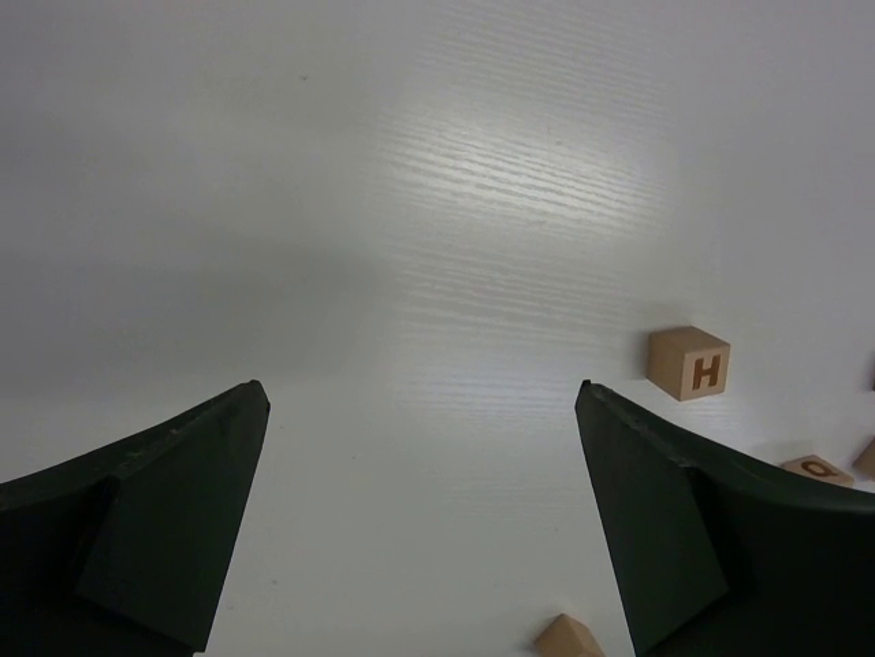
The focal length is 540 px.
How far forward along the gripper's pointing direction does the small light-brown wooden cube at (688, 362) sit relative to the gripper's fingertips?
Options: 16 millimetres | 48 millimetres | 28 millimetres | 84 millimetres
84 millimetres
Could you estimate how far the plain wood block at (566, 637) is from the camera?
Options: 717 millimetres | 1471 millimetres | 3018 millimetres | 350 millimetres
350 millimetres
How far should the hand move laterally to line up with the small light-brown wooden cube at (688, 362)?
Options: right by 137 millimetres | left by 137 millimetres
right by 137 millimetres
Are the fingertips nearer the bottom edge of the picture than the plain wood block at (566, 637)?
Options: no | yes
no
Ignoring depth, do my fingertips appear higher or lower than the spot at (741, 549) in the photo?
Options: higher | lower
higher
